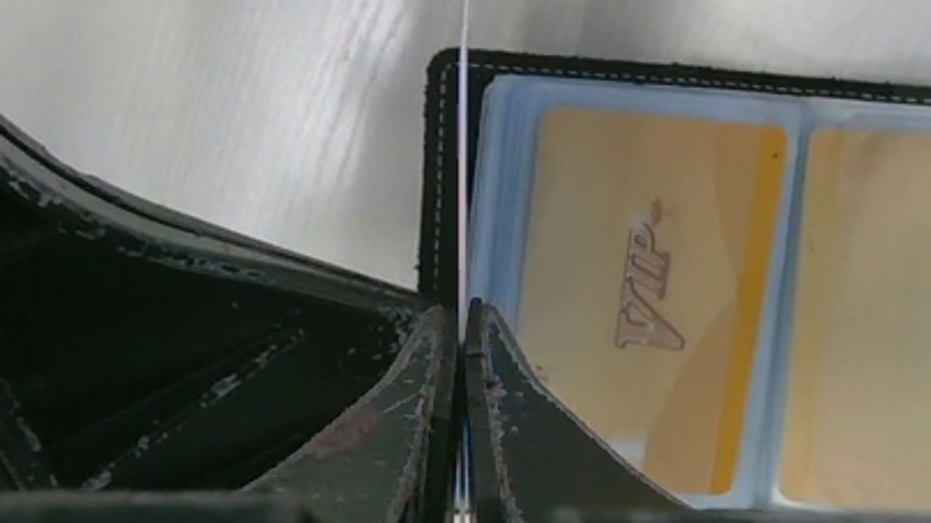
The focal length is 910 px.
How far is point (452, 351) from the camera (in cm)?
12.1
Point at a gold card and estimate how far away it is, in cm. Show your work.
Location: (655, 213)
Opposite edges: (521, 286), (762, 312)
Apparent size = sqrt((762 - 521)^2 + (312 - 286)^2) = 242 px
True size: about 5.3 cm
Distance = focal length * true size / apparent size = 910 * 5.3 / 242 = 19.9 cm
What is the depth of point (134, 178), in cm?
27.3
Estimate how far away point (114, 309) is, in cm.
14.3
